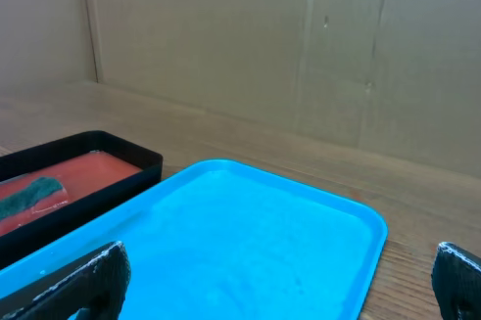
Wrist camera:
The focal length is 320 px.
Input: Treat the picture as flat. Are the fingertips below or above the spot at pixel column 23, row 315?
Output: Above
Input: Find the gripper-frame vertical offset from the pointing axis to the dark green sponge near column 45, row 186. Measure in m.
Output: 0.143 meters down
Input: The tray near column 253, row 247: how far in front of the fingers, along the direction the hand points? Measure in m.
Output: 0.202 meters
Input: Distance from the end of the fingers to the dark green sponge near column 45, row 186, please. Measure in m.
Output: 0.420 meters
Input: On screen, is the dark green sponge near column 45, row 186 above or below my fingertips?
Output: Above
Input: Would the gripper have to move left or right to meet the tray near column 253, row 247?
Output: Left
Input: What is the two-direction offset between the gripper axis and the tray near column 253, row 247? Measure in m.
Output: 0.030 meters left / 0.182 meters down
